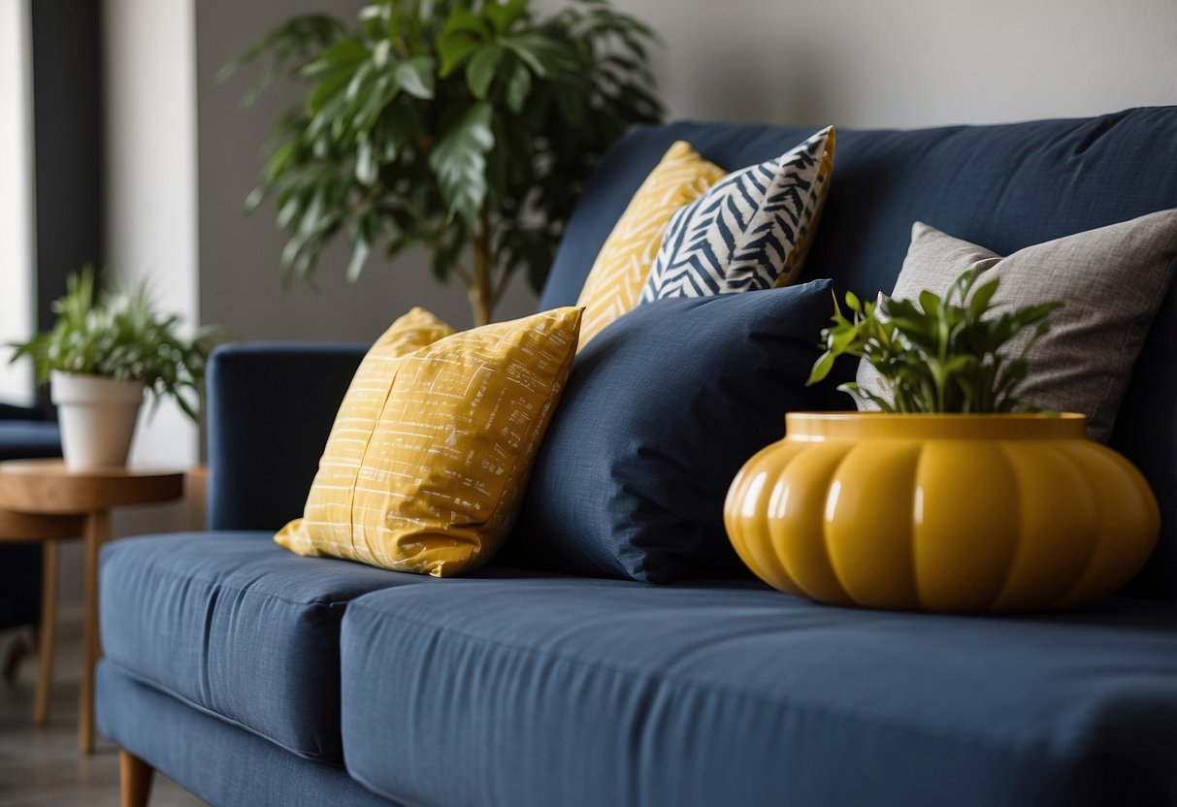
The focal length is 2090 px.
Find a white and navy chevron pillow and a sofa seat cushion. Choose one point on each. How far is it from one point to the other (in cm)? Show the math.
White and navy chevron pillow: pixel (746, 227), depth ≈ 303.7 cm
Sofa seat cushion: pixel (237, 629), depth ≈ 281.4 cm
Offset across the image ≈ 89.8 cm
Depth offset = 303.7 − 281.4 = 22.3 cm
Total distance = √(offset across the image² + depth offset²) = √(89.8² + 22.3²) = 92.5 cm
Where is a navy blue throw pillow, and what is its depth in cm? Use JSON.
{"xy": [667, 433], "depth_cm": 272.7}
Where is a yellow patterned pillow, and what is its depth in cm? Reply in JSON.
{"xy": [437, 442], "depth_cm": 283.3}
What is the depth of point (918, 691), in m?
1.998
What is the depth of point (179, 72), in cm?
516.6
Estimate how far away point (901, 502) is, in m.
2.263
